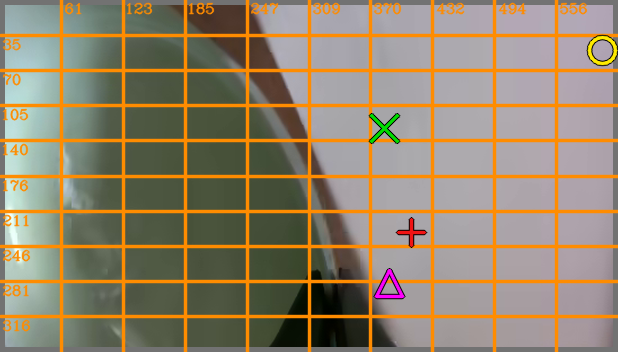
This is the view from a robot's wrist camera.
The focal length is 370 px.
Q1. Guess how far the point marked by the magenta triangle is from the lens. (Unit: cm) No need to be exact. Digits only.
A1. 64

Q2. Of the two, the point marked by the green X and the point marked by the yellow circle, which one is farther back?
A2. point marked by the green X

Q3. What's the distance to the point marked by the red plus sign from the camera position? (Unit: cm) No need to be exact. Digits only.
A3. 53

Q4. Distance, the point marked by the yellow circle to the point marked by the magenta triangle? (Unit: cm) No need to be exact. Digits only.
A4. 47

